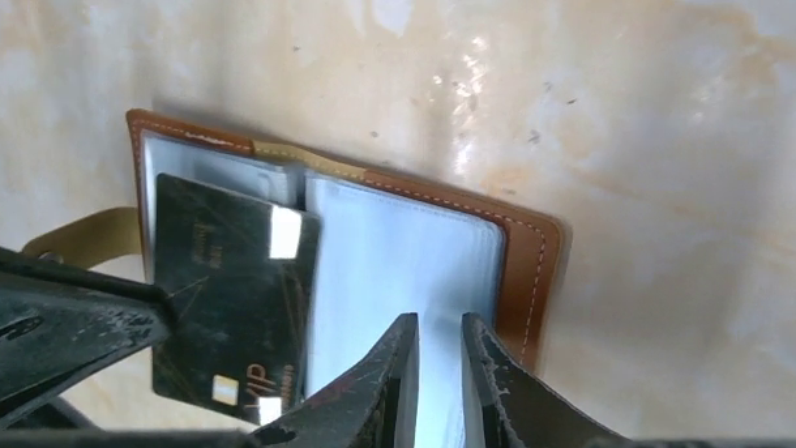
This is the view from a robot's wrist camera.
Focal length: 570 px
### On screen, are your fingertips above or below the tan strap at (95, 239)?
below

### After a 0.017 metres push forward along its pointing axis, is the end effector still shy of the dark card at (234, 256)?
yes

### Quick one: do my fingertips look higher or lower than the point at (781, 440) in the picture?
higher

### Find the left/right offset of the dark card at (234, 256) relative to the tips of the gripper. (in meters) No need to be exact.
left: 0.07

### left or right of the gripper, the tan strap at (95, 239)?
left

